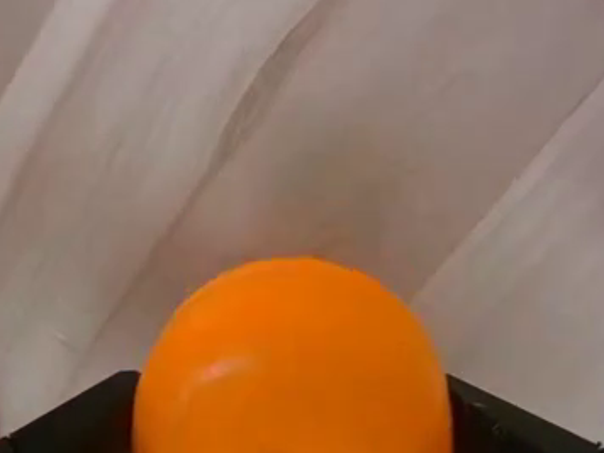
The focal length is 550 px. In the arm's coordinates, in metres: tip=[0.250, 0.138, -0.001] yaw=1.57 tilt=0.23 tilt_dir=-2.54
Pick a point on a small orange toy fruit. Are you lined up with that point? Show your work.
Small orange toy fruit: pixel (294, 416)
Going straight down, the gripper lands at: (273, 400)
Error right in the image ≈ 0.004 m
Error up in the image ≈ 0.010 m (measured in the arm's xy plane; from this camera angle, the point appears below the landing spot)
Image right, in the arm's axes = (cos(yaw), sin(yaw)) = (cos(1.57), sin(1.57)) = (0.001, 1.000)
Image up, in the arm's axes = (-sin(yaw), cos(yaw)) = (-1.000, 0.001)
Move = error right × image right + error up × image up = 0.004 × (0.001, 1.000) + 0.010 × (-1.000, 0.001) = (-0.010, 0.004) m
New position = tip + move = (0.250, 0.138) + (-0.010, 0.004) = (0.240, 0.142) m
Distance to move = √((-0.010)² + 0.004²) = 0.011 m
Lined up (within 0.02 m)? 0.011 < 0.02, so yes
